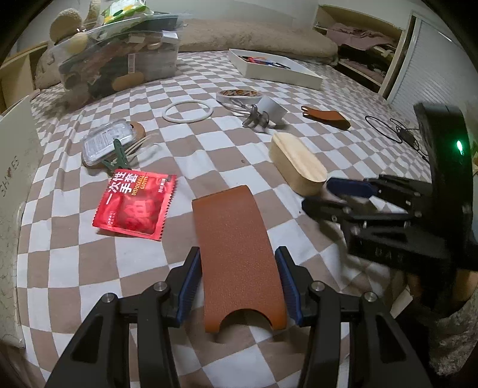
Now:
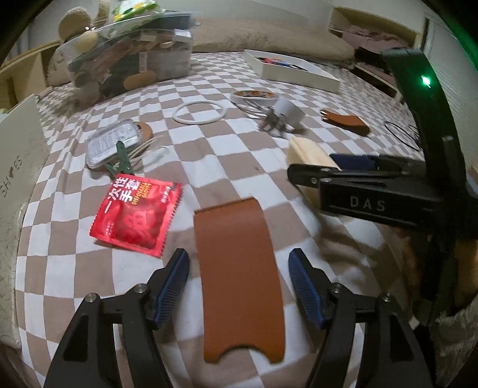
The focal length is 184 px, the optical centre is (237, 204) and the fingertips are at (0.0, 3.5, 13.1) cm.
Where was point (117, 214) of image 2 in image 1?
[118, 204]
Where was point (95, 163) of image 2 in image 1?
[93, 160]
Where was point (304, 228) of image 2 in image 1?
[287, 212]
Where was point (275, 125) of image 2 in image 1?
[259, 122]
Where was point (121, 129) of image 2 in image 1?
[115, 128]
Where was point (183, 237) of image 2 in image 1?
[179, 221]
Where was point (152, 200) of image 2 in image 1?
[149, 191]
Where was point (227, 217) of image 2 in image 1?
[223, 203]
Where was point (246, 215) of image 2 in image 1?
[240, 200]
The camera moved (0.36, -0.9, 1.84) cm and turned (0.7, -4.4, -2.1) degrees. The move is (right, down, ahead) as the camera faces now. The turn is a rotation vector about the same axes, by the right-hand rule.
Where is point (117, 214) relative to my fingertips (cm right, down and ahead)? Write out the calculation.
Same point in image 1: (118, 204)
Lens distortion: large, but it has little effect on this depth
With the camera's turn undone = (118, 204) rotated by (-0.7, 4.4, 2.1) degrees = (137, 202)
Disparity in x = 137 - 117 = 20 px
Pixels from centre = 137 - 237 = -100 px
Depth = (focal length * move right - pixels from centre * move ahead) / disparity = (184 * 0.36 - (-100) * 1.84) / 20 = (66.24 - (-184)) / 20 = 250.24 / 20 = 12.5 cm
Right of the camera ≈ -9.6 cm
Down from the camera ≈ 0.7 cm
From the fingertips = (right, down, depth) - fingertips = (-9.6, 0.7, 12.5) - (0.0, 3.5, 13.1) = (-9.6, -2.8, -0.6) cm
Between the fingers? no
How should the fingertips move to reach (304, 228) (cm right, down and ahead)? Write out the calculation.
Same point in image 1: (287, 212)
Lens distortion: too large to triangulate
Depth ≈ 14.1 cm
Right of the camera ≈ 5.4 cm
Down from the camera ≈ 1.9 cm
From the fingertips = (right, down, depth) - fingertips = (5.4, 1.9, 14.1) - (0.0, 3.5, 13.1) = (5.4, -1.6, 1.0) cm
Between the fingers? no
